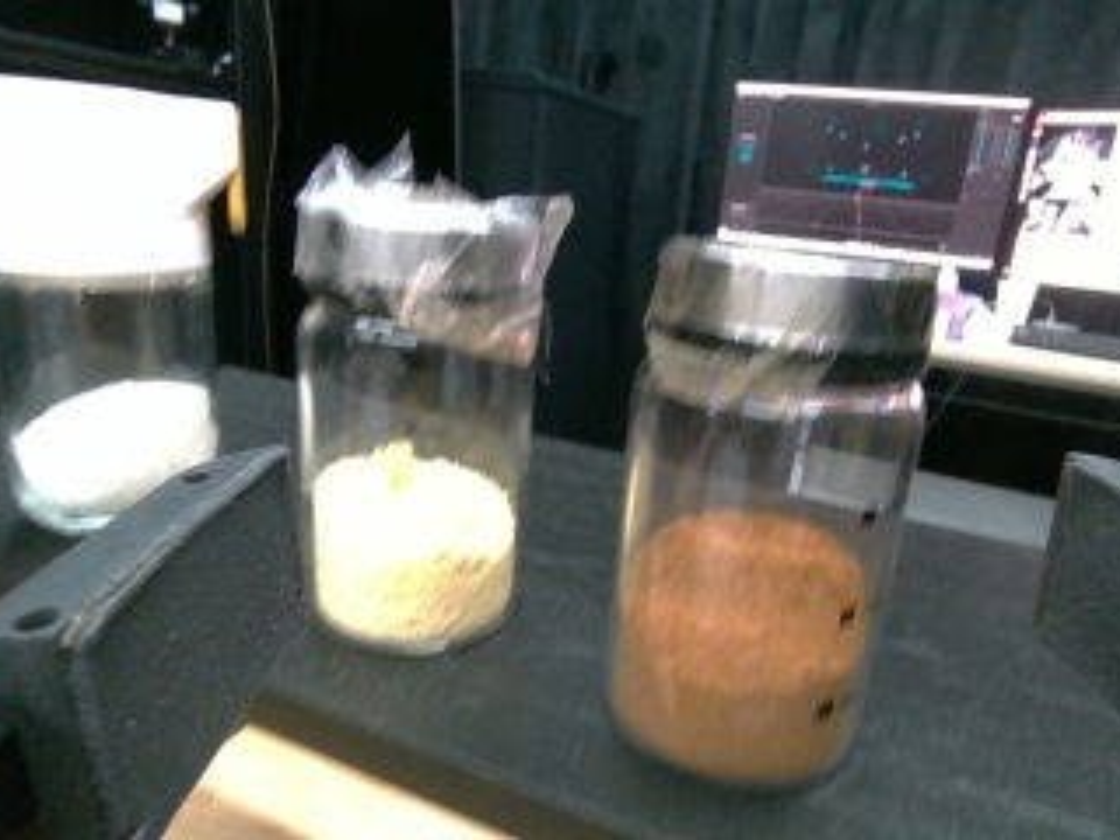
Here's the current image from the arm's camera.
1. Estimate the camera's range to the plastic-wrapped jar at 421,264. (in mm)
162 millimeters
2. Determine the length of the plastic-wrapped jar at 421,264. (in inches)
4.3 inches
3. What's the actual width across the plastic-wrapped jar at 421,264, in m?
0.055 meters
